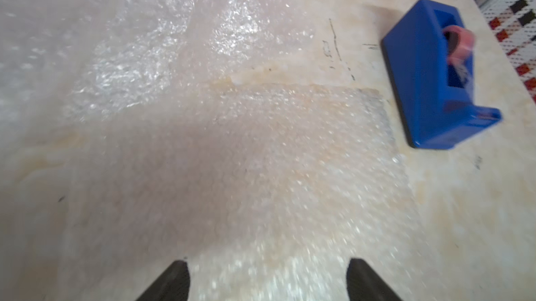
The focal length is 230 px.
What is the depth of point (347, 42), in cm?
30.1
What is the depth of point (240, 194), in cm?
19.2
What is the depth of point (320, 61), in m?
0.274
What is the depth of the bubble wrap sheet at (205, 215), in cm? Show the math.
Real size ≈ 30.3 cm
Edges: (69, 215), (417, 215)
Size in the image = 417 - 69 = 348 px
Distance from the camera = focal length · real size / size in the image = 230 · 30.3 / 348 = 20.0 cm
